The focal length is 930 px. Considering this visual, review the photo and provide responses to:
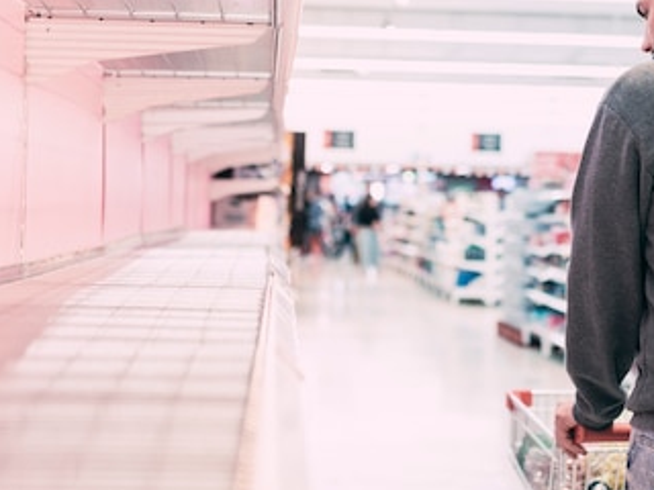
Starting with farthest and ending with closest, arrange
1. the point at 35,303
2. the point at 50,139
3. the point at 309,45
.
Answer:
the point at 309,45, the point at 50,139, the point at 35,303

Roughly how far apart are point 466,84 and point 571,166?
19.7 feet

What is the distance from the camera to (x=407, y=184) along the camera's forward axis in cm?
2772

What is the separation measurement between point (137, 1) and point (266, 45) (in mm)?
522

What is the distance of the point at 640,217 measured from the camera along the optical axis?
149 centimetres

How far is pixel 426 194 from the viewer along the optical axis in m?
22.2

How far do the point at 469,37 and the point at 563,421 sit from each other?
9.62 metres

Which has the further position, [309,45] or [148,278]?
[309,45]

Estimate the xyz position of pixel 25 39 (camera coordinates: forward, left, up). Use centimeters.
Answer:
(209, 67, 46)

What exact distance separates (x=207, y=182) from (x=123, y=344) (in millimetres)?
6041

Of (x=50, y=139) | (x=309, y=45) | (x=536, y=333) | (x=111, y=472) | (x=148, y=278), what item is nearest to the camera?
(x=111, y=472)

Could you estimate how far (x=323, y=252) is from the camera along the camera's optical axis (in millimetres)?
26160

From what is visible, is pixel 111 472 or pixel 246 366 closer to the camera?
pixel 111 472

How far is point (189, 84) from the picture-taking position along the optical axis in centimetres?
297

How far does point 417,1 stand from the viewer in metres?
14.5

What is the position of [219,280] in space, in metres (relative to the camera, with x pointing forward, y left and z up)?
(1.90, 0.22, -0.07)

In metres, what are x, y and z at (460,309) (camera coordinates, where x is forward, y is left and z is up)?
(14.41, -2.09, -1.00)

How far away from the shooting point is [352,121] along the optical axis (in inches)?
746

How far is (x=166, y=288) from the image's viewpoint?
1707 millimetres

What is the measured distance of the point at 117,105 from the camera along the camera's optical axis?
3092 millimetres

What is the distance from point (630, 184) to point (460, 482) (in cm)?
383

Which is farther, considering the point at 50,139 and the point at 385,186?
the point at 385,186

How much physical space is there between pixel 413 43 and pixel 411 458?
12.8m
